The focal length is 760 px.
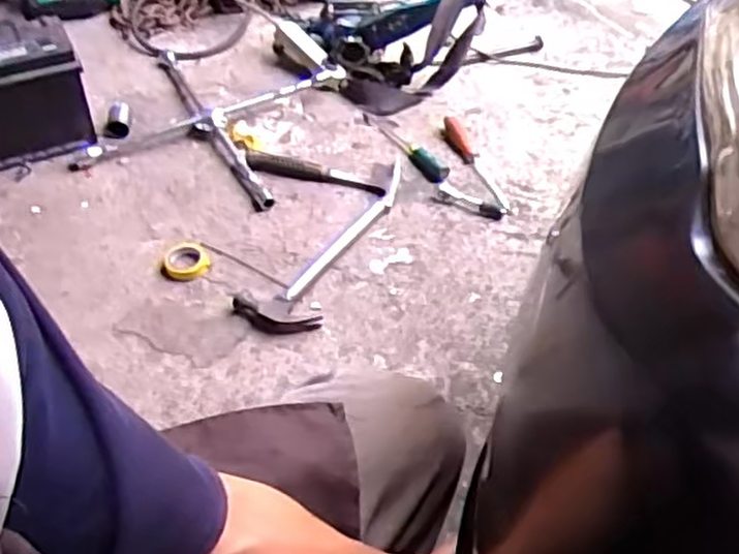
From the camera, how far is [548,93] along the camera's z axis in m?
1.75

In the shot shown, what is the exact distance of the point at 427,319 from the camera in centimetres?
119.6

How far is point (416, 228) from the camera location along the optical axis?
1.33 metres

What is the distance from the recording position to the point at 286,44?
5.430 feet

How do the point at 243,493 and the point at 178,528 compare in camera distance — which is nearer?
the point at 178,528

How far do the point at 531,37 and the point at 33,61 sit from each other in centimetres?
118.7

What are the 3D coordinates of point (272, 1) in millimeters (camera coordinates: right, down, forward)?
(-233, -662, 1824)

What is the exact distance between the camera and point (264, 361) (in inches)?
43.45

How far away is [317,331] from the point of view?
45.27 inches

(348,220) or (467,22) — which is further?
(467,22)

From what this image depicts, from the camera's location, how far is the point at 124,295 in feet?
3.84

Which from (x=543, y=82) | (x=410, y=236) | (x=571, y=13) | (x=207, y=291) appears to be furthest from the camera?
(x=571, y=13)

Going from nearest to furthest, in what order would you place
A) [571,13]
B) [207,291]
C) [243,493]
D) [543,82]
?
[243,493] → [207,291] → [543,82] → [571,13]

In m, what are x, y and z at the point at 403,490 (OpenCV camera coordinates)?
(0.029, 0.181, 0.645)

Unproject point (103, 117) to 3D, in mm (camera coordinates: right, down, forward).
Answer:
(-517, -311, 1479)

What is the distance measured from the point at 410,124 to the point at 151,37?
0.62 meters

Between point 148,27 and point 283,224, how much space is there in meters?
0.68

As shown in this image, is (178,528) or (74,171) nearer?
(178,528)

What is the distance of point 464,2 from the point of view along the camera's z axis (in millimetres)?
1586

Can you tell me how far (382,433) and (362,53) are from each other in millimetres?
1199

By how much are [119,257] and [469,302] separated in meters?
0.57

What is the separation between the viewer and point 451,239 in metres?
1.33

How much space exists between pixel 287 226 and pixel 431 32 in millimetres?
619
